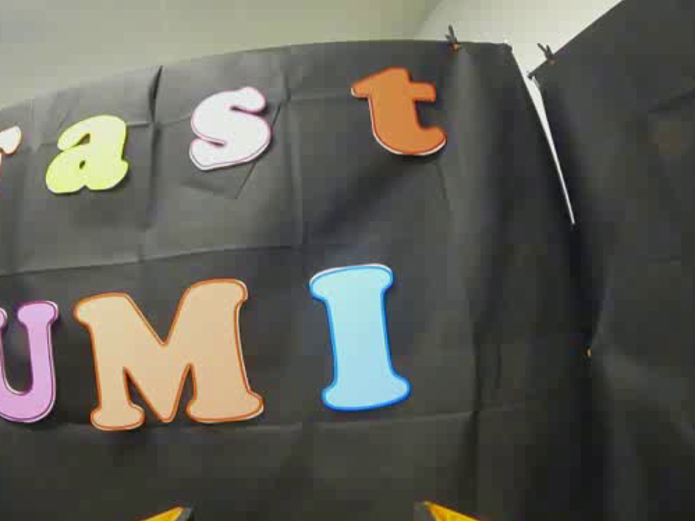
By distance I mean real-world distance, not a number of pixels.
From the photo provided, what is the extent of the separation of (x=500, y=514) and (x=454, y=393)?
293 mm

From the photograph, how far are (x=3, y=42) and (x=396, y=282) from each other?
1.905 meters

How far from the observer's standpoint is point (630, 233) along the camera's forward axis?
914 mm

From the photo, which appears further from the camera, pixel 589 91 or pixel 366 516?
pixel 589 91

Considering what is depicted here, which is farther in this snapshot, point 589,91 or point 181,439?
point 589,91

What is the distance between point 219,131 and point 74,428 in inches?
31.36

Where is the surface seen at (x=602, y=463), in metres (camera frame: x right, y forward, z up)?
(0.571, 0.788, -0.452)

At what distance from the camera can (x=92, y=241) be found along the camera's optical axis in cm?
88.2

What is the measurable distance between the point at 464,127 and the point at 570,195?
0.344 m

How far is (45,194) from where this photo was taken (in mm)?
922

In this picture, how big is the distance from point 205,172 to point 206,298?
0.327 metres

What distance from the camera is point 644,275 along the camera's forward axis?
853 mm

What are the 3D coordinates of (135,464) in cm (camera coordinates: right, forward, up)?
(-39.6, 71.6, -42.4)

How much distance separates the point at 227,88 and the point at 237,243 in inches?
19.30

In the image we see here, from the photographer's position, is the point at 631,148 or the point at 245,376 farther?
the point at 631,148

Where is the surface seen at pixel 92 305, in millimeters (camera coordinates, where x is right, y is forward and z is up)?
(-513, 825, -86)

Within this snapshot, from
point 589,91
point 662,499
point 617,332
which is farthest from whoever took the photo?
point 589,91

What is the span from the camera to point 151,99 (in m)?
1.039

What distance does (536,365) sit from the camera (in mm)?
832

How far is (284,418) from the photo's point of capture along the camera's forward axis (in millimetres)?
768

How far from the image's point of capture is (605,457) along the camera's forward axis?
2.583 feet

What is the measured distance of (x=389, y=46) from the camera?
114.2cm

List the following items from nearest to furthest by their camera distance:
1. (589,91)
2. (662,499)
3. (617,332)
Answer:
(662,499) < (617,332) < (589,91)
